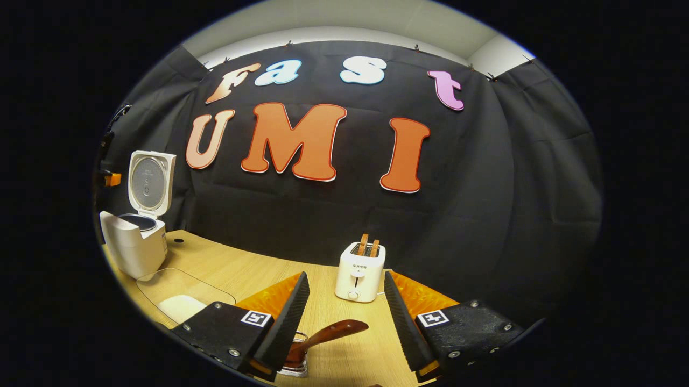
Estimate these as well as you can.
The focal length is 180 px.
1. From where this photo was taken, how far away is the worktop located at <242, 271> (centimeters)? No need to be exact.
47
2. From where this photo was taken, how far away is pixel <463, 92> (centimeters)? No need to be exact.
54
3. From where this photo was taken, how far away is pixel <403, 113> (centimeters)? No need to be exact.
55
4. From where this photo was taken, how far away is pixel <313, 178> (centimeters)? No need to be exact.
56
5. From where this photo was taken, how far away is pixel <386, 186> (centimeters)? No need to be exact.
58
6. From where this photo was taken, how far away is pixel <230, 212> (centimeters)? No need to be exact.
58
